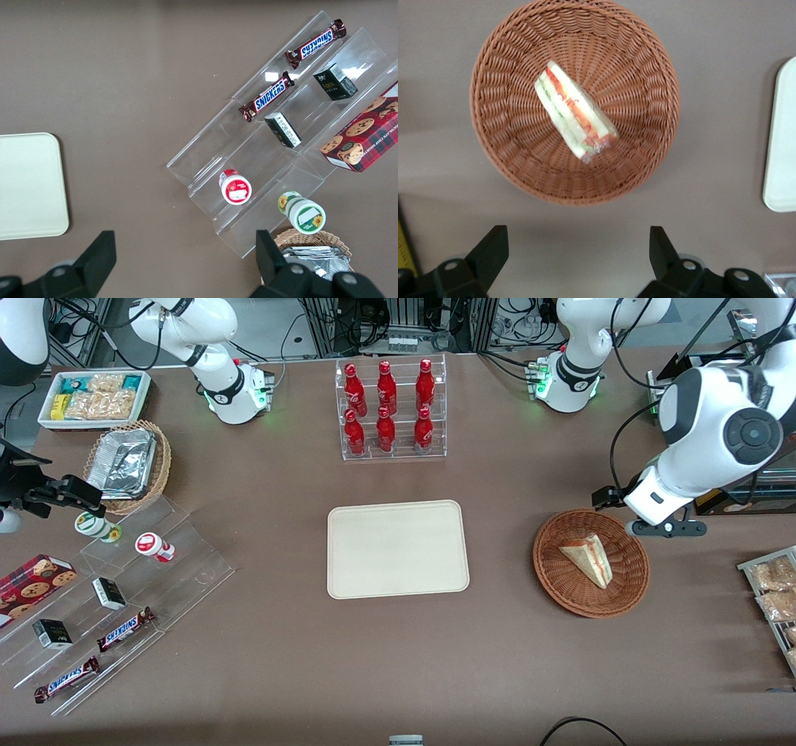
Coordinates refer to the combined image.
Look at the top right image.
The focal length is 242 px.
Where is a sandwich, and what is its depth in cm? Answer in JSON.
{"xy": [573, 111], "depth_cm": 29.0}
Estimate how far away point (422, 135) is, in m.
0.403
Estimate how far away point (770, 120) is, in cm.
39.0
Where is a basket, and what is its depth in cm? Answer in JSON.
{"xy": [510, 161], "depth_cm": 37.5}
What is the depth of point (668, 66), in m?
0.312
